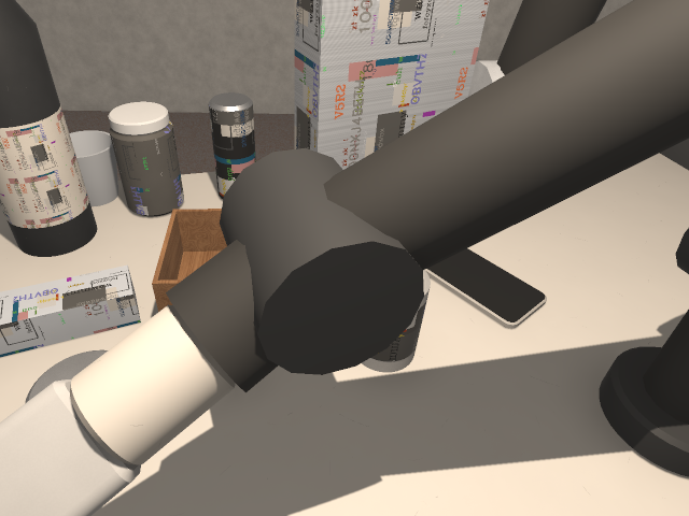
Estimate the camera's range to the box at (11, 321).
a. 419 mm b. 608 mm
a
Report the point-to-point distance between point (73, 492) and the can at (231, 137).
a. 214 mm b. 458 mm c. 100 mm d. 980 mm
b
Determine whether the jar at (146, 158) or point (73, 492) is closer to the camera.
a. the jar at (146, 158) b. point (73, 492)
b
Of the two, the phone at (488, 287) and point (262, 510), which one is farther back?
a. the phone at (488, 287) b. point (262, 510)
a
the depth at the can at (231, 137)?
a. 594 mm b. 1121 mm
a
